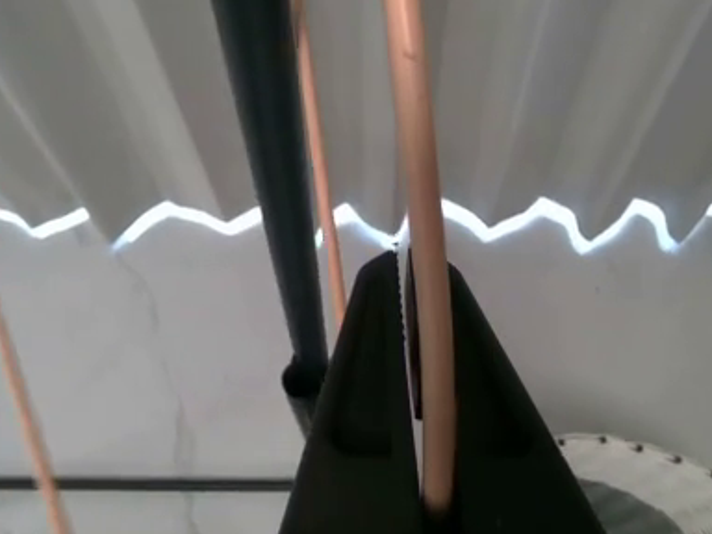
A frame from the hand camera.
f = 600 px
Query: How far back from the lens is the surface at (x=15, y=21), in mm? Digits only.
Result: 856
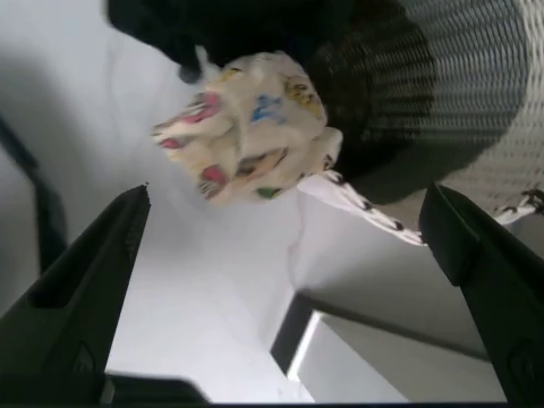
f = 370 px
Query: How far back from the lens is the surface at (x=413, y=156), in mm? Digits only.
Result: 624
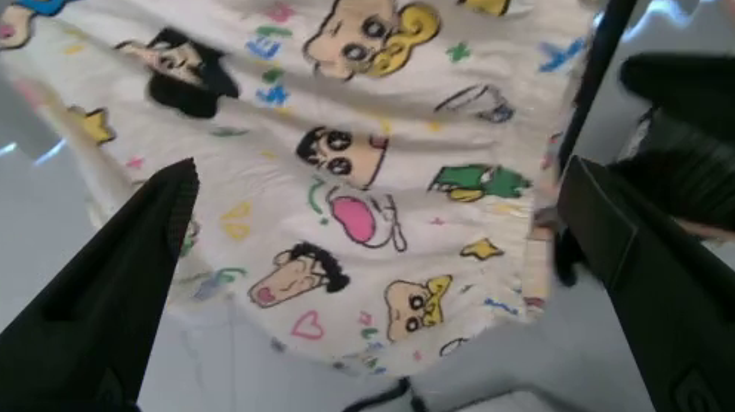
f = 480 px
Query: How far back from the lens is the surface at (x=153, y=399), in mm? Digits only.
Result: 1138
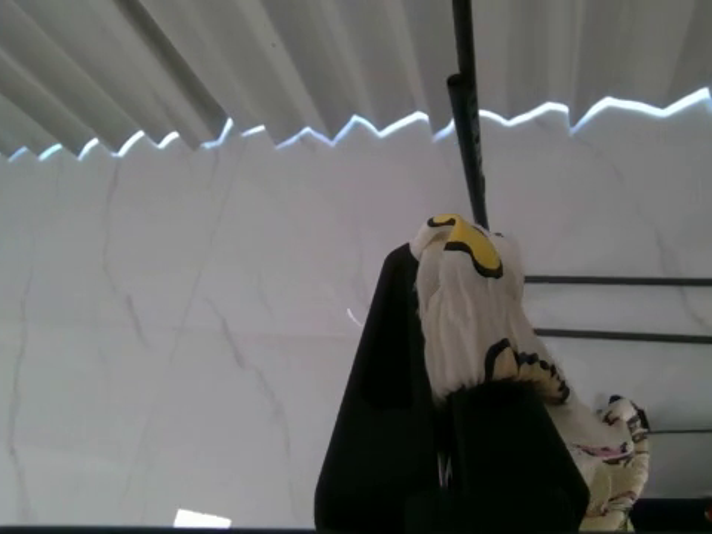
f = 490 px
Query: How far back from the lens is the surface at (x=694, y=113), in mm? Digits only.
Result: 1273
